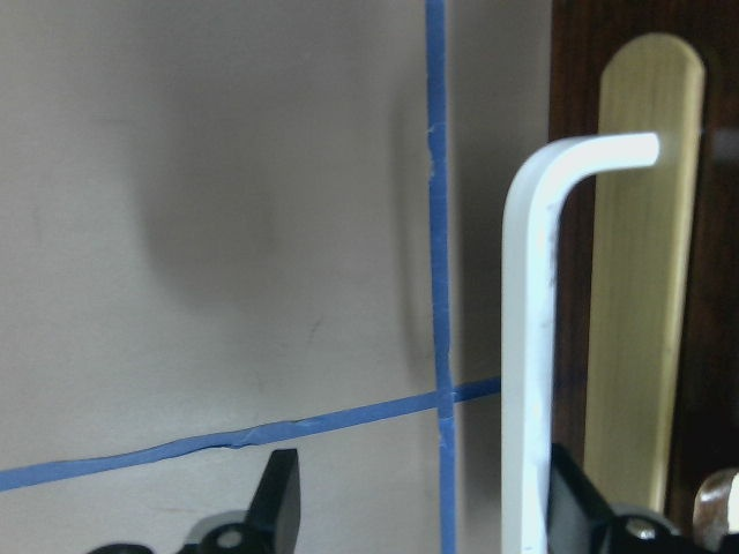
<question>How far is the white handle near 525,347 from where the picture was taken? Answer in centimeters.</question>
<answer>Roughly 12.1 centimeters</answer>
